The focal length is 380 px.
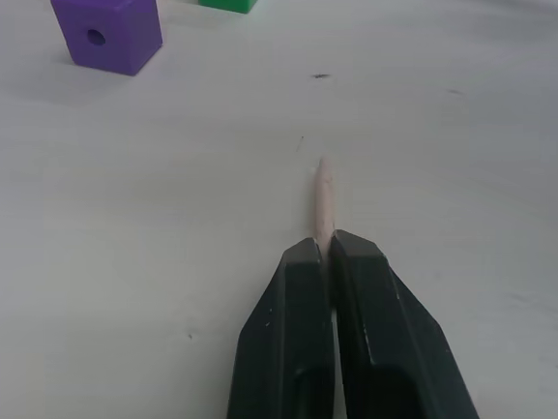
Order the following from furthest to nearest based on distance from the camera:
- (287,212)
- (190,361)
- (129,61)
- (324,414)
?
(129,61)
(287,212)
(190,361)
(324,414)

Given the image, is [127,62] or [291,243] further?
[127,62]

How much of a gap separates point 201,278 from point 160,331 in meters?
0.02

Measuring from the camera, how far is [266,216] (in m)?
0.12

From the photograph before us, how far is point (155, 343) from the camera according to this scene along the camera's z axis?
0.10m

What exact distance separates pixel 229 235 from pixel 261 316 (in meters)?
0.05

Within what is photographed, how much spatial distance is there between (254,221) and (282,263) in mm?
42

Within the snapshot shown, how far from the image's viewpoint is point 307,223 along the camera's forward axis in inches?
4.71

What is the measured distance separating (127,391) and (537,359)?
0.339ft

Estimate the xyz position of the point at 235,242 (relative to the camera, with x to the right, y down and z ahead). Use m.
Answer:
(-0.013, 0.010, 0.115)

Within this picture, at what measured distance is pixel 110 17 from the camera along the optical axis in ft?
0.49

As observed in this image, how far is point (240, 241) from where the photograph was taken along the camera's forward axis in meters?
0.12

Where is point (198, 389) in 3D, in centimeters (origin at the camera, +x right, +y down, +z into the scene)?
(-1.9, 4.2, 8.9)

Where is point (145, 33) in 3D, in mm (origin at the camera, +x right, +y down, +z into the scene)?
(-58, -77, 168)

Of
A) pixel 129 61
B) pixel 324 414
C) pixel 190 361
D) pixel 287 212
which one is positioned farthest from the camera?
pixel 129 61

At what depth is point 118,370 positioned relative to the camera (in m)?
0.09

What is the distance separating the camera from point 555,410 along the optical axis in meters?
0.09

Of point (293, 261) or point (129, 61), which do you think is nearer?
point (293, 261)

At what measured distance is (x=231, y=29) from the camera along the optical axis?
20.2 cm

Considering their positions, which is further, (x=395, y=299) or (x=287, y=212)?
(x=287, y=212)

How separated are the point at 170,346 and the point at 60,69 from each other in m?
0.14

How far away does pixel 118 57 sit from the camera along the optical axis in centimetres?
16.3
